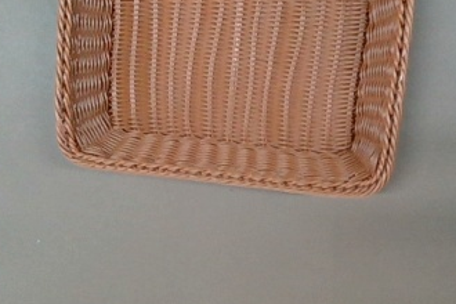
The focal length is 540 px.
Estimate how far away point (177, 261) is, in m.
0.629
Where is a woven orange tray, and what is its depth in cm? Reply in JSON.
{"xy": [236, 57], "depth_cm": 58.4}
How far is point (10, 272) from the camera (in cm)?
63.7
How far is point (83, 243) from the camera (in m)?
0.628
